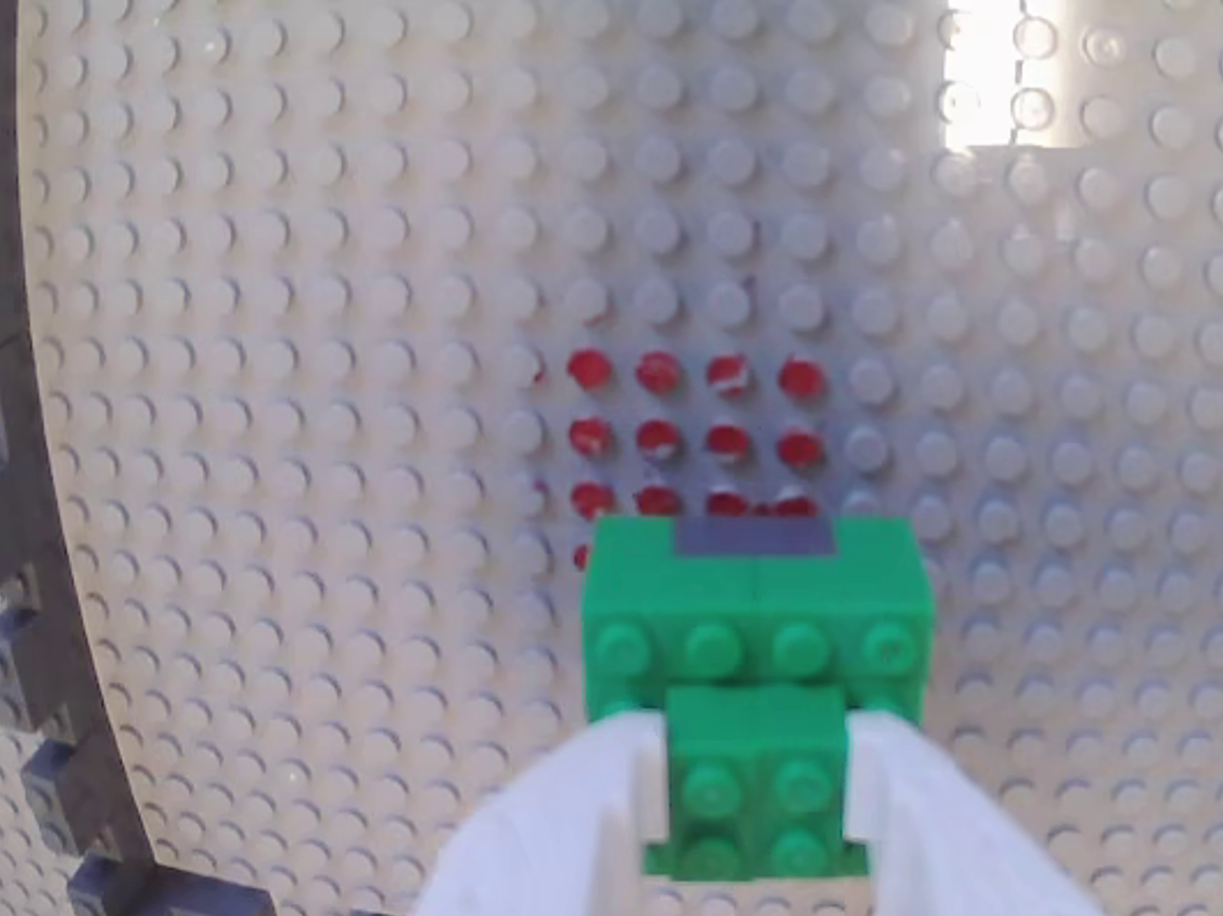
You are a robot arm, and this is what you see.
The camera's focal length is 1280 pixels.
- the green Lego brick at x=760, y=751 width: 0.016 m
- the green Lego brick at x=760, y=751 distance to camera: 0.112 m
- sensor-to-baseplate at x=411, y=287 distance: 0.147 m
